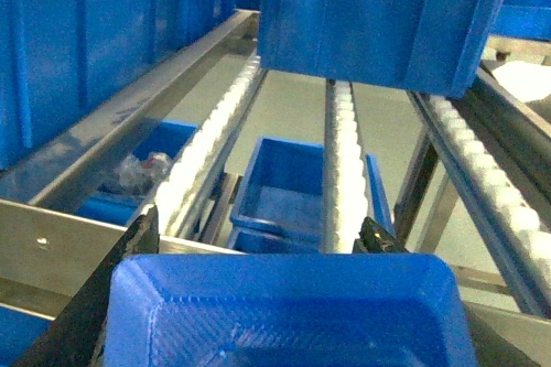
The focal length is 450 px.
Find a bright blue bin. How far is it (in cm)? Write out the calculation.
Position in the image: (357, 321)
Endpoints: (107, 322), (465, 322)
Apparent size = 465 - 107 = 358 px
Physical size ~ 5.0 cm
Depth = focal length * physical size / apparent size = 450 * 5.0 / 358 = 6.3 cm
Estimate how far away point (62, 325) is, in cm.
6.8
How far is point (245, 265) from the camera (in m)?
0.065
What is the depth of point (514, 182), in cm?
48.5
